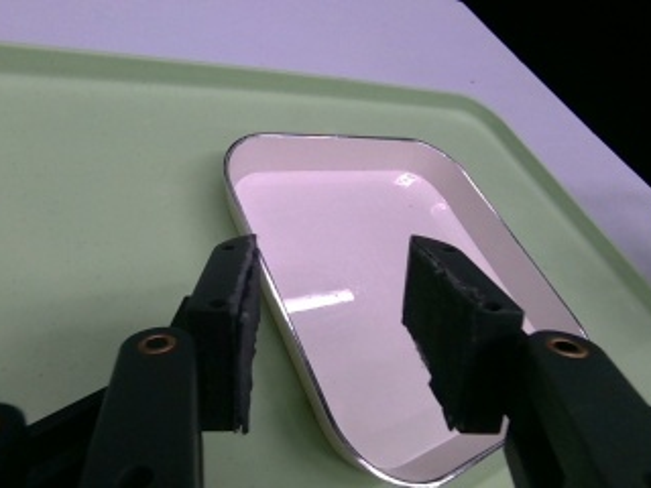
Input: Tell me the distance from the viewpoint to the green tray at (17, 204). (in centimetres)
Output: About 14.5 cm from the camera.
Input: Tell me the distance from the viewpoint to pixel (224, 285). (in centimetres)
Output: About 8.1 cm from the camera.
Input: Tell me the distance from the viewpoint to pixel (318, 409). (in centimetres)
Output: About 14.2 cm from the camera.
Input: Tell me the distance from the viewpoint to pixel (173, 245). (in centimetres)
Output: About 16.4 cm from the camera.
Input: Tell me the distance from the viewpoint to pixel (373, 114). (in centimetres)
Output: About 29.2 cm from the camera.
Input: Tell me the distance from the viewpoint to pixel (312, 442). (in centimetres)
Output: About 14.4 cm from the camera.
